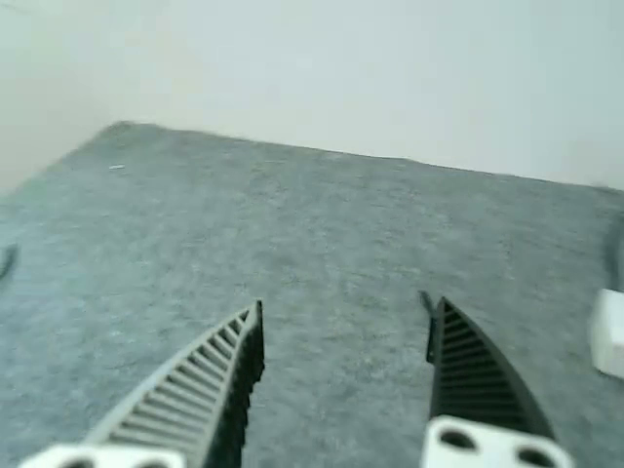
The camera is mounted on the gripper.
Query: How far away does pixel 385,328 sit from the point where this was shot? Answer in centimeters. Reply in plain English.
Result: The range from the camera to pixel 385,328 is 29.7 centimeters.
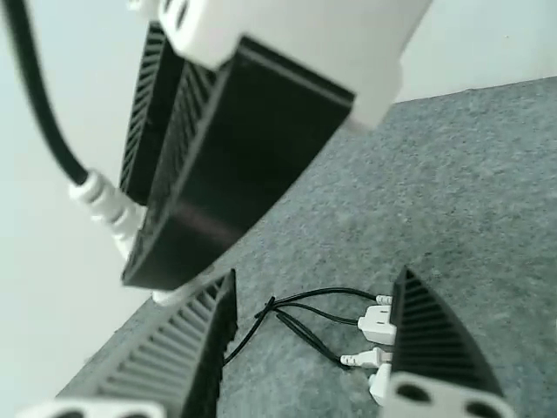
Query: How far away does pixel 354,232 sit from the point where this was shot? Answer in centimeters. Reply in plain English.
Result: The range from the camera to pixel 354,232 is 48.8 centimeters.
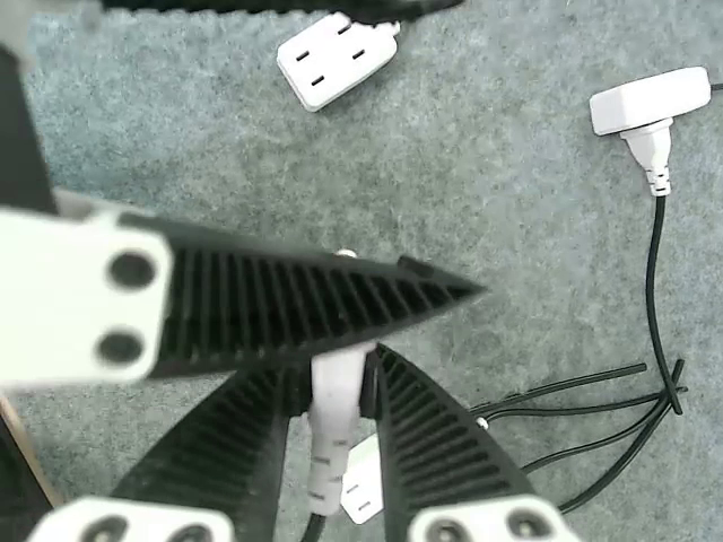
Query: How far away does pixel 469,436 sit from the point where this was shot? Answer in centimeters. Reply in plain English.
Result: The range from the camera to pixel 469,436 is 9.6 centimeters.
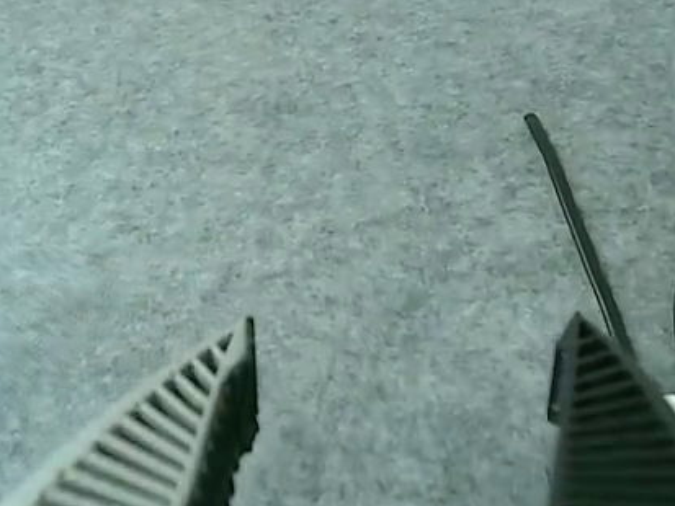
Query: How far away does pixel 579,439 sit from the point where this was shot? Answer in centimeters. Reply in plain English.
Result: The range from the camera to pixel 579,439 is 9.1 centimeters.
